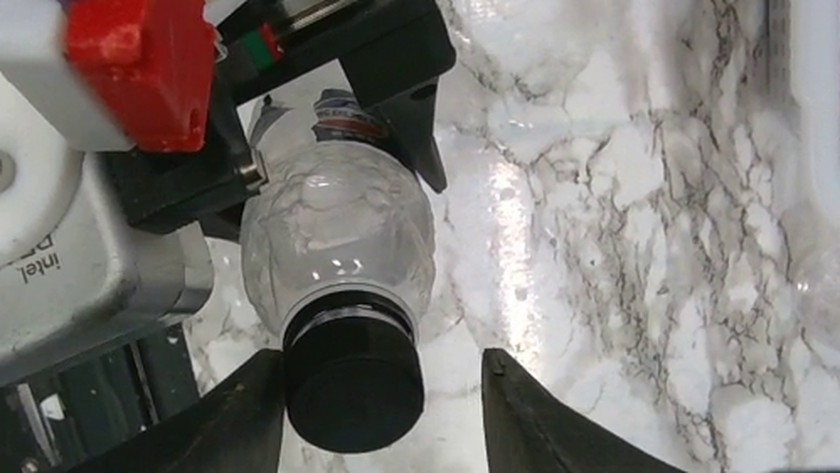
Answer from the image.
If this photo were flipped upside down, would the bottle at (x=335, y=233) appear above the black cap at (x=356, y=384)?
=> no
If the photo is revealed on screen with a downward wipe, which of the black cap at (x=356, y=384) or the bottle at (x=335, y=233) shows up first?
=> the bottle
